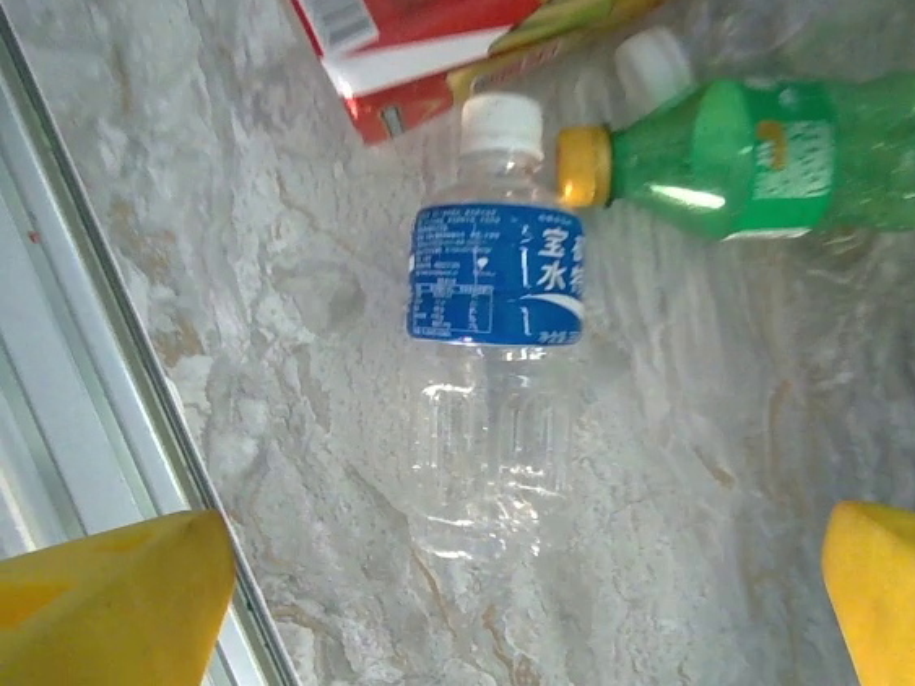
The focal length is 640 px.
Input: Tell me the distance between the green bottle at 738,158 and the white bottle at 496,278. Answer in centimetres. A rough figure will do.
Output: The distance is about 9 cm.
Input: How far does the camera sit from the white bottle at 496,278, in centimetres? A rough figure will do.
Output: The camera is 21 cm from the white bottle at 496,278.
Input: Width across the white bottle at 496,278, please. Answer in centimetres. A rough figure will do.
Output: Somewhere near 6 cm.
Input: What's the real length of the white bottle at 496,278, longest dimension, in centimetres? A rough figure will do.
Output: 19 cm, roughly.
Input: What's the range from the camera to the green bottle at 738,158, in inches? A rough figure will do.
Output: The depth is 9 in.
